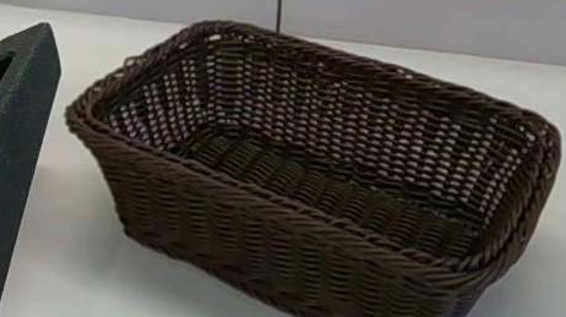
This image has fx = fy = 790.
**Where along the depth axis is the brown basket located at (337,179), counting from the camera? No need to be exact. Say it as you would aloud.**
twenty-three inches

**Estimate the physical length of the brown basket located at (337,179) from the picture. No need to be exact. Say it as you would aloud.**
eleven inches

